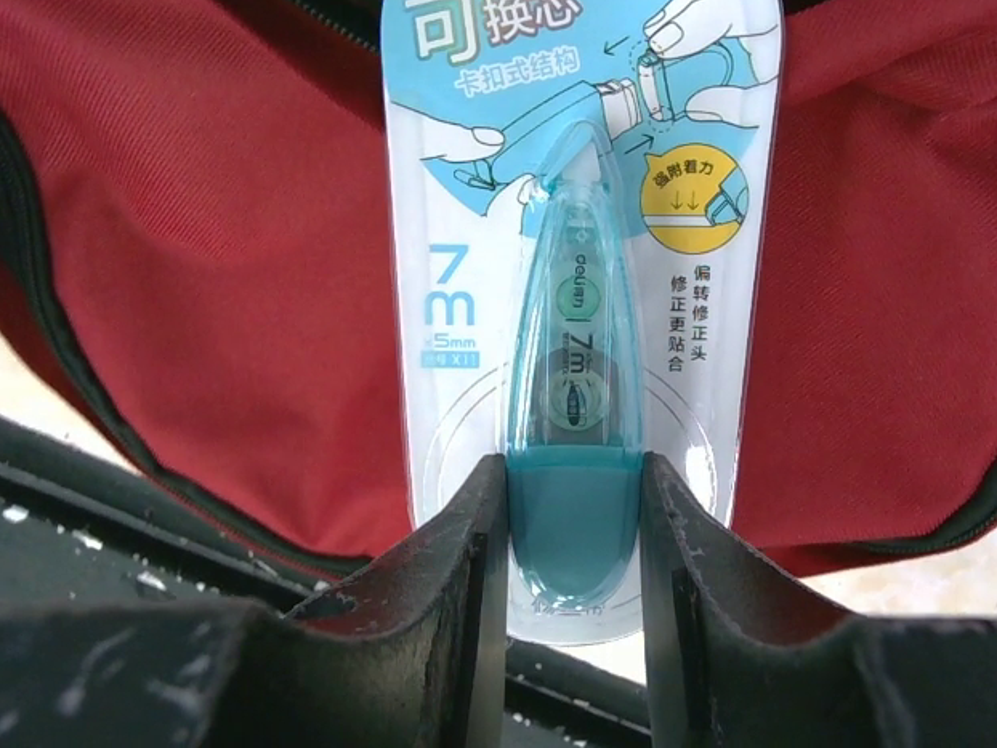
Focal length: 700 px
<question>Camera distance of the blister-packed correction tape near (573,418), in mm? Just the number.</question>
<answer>133</answer>
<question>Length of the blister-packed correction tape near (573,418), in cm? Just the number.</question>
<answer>9.6</answer>
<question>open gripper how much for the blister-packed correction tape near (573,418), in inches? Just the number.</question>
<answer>1.0</answer>
